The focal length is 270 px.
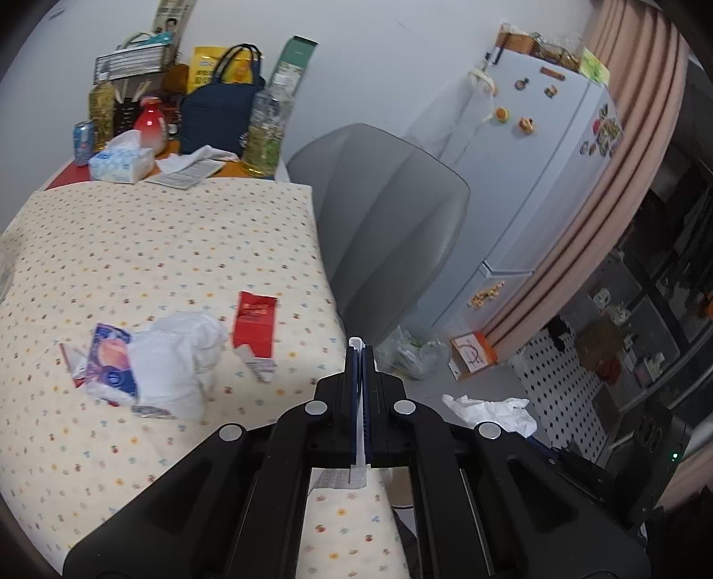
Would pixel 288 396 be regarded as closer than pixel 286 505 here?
No

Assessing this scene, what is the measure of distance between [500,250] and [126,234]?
107.2 centimetres

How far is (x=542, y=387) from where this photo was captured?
4.766 ft

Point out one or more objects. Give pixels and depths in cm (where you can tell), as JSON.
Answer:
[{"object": "fridge", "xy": [535, 178], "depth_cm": 74.1}, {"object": "crumpled white tissue", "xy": [178, 356], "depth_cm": 20.1}, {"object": "purple snack wrapper", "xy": [109, 361]}, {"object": "floral tablecloth", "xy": [134, 250], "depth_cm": 29.5}, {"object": "blue bag", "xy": [219, 116], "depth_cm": 47.5}, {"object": "red packet", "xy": [254, 319], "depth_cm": 29.6}]

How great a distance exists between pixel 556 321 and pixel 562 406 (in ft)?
3.281

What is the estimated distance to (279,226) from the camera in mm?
442

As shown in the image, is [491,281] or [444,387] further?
[444,387]

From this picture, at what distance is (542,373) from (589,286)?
4.203ft

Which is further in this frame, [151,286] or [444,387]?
[444,387]

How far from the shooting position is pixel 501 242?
35.43 inches

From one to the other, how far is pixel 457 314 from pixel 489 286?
186 millimetres

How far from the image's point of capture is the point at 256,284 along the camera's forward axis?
34.0 centimetres

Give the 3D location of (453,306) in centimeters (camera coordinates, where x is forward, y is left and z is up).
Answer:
(113.1, -42.0, -9.3)

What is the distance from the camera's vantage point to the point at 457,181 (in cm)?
54.4

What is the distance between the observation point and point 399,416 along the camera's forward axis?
73 mm

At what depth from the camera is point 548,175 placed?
27.31 inches

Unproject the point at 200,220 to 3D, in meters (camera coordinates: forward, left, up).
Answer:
(0.383, 0.251, 0.105)

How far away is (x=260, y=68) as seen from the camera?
1.660ft
